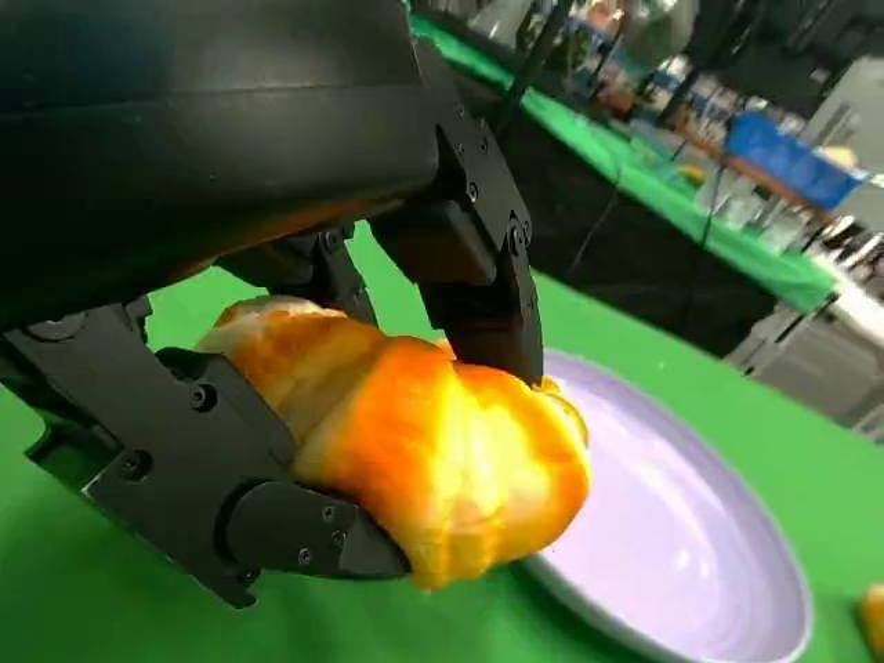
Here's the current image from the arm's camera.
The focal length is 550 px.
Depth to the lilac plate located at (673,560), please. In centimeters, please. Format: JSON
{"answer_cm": 27.0}
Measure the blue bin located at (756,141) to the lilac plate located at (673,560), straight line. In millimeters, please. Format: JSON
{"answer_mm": 955}
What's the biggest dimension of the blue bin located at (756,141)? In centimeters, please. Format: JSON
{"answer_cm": 23.1}
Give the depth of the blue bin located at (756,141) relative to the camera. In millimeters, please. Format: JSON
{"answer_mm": 977}
